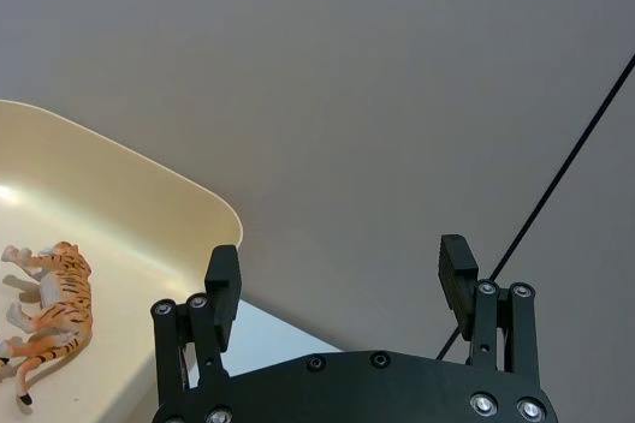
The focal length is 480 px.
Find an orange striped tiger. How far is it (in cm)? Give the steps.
Location: (60, 268)
Opposite edges: (9, 321), (92, 325)
Size in the image = √((92 − 9)² + (325 − 321)²) = 83 px
Physical size ≈ 5.3 cm
Distance = focal length × physical size / size in the image = 480 × 5.3 / 83 = 30.7 cm
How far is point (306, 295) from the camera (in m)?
0.383
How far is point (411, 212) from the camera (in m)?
0.333
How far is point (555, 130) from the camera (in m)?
0.289
